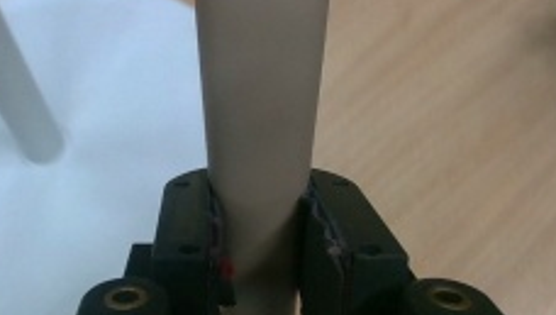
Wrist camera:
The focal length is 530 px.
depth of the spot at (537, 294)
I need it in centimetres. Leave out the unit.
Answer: 22.8
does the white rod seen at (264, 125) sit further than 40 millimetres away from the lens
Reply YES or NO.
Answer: YES
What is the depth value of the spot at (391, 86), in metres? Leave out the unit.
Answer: 0.275
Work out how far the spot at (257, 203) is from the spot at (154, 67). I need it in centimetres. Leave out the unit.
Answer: 18.5
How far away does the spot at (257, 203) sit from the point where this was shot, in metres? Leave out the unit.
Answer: 0.090
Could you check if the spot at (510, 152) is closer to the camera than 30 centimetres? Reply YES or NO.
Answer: YES
